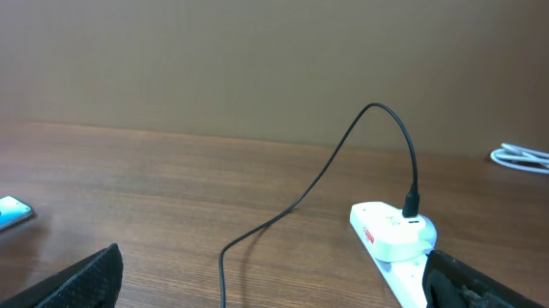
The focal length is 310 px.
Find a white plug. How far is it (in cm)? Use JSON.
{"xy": [397, 238], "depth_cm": 30.3}
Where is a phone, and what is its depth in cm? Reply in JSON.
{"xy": [7, 212], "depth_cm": 39.6}
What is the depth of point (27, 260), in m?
0.34
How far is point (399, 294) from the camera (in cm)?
29.7
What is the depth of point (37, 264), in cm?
33.2
